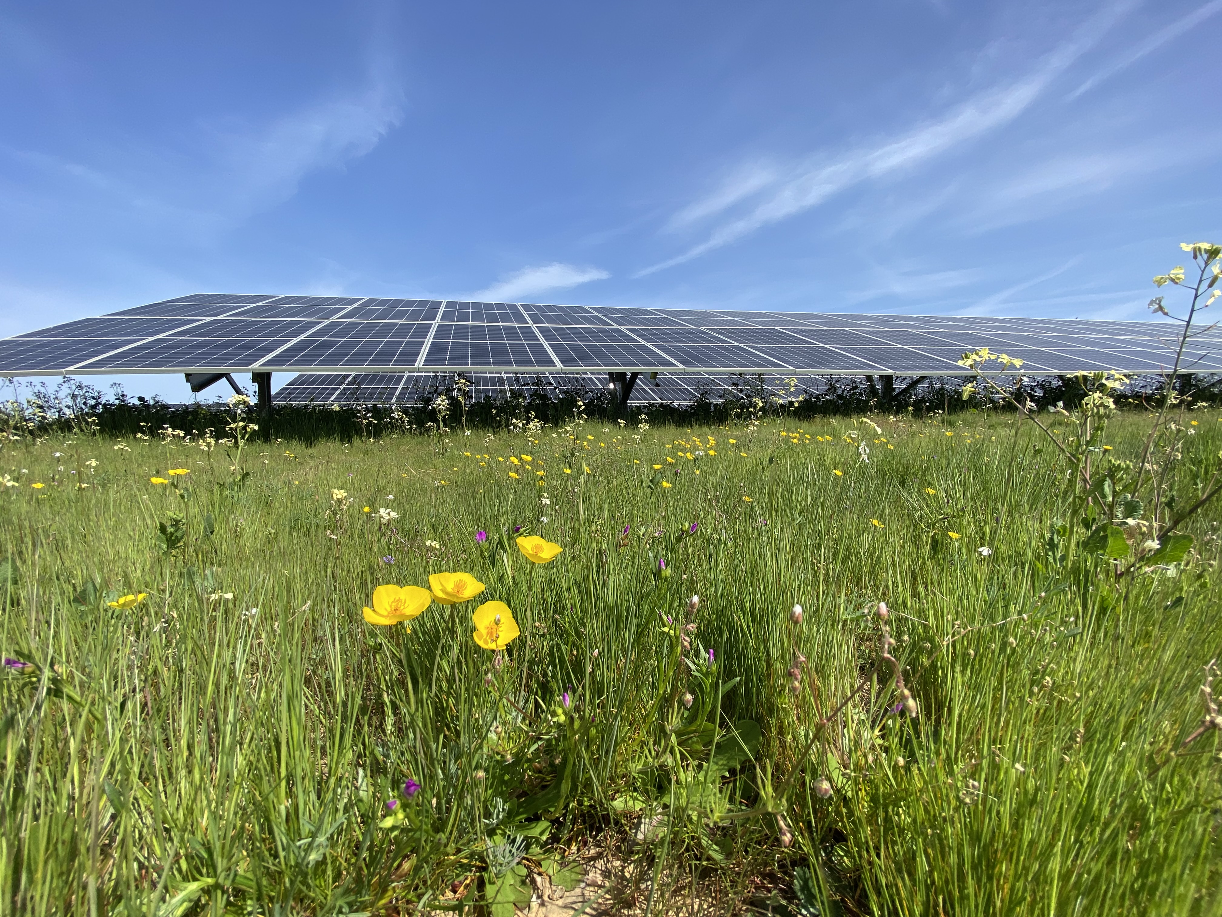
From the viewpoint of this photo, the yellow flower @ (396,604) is 35 centimeters away.
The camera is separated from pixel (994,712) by 37 centimeters.
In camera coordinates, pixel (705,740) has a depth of 38 centimeters.
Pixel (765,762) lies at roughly 37 centimeters from the camera.
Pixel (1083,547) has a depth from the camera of 41 centimeters.
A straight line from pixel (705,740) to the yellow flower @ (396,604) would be 19 centimeters long.
